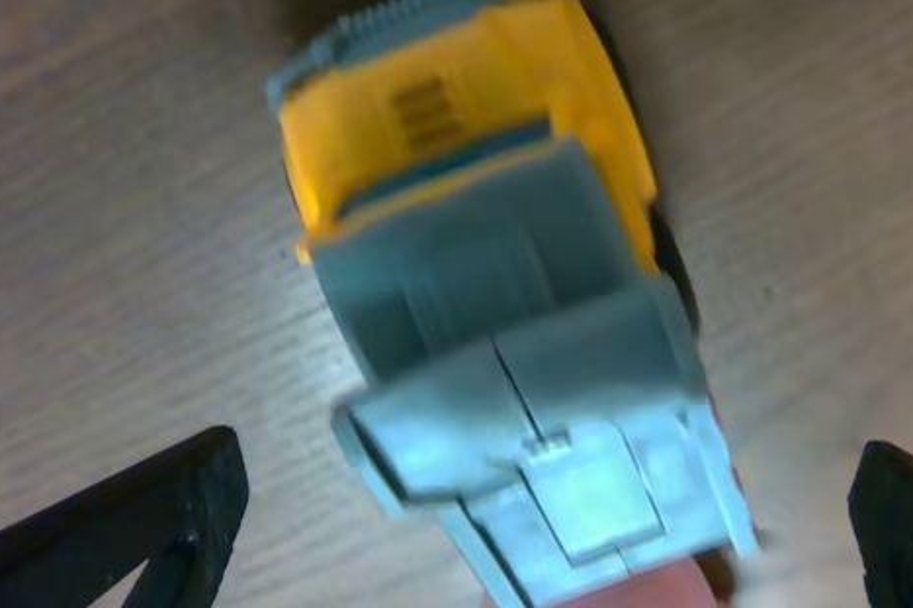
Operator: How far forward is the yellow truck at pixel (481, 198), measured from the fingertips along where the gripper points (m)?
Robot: About 0.005 meters
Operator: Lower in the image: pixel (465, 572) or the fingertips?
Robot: Pixel (465, 572)
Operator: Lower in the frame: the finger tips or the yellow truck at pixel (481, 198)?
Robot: The finger tips
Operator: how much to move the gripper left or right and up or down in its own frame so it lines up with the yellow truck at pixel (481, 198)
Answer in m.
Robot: 0.008 meters left; 0.044 meters up
